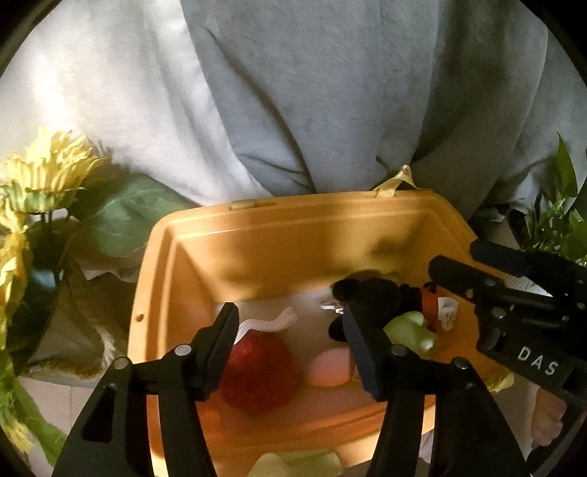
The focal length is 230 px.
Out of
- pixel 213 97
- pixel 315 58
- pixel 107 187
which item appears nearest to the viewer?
pixel 315 58

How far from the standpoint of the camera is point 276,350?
0.581ft

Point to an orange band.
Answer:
(430, 307)

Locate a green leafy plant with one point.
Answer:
(561, 220)

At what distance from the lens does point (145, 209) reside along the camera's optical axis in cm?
15.7

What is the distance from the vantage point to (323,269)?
0.812ft

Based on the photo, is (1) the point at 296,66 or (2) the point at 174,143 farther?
(2) the point at 174,143

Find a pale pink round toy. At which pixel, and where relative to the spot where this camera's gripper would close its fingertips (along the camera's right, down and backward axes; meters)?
(328,367), offset (0.036, 0.076, -0.058)

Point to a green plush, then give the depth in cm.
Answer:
[411,330], 16.9 cm

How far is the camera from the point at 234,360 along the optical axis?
16.6cm

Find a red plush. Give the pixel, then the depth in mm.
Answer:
(257, 371), 162 mm

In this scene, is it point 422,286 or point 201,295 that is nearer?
point 201,295

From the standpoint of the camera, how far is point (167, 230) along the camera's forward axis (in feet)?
0.536

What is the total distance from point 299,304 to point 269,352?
99 millimetres

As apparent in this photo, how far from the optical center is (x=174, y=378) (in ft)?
0.201

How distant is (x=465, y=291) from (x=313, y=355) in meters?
0.177

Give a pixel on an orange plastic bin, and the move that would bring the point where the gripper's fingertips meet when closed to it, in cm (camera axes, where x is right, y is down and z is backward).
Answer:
(206, 235), offset (-7.1, -4.6, -4.9)

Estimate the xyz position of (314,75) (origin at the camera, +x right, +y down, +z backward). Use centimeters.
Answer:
(1.6, -11.5, -11.7)

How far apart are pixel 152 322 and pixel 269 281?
14.3cm

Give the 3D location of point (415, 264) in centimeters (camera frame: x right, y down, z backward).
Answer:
(15.4, 1.8, -25.0)

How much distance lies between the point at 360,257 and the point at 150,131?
23.8 centimetres

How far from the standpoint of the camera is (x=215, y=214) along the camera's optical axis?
0.175 metres

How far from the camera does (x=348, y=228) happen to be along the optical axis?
0.206m
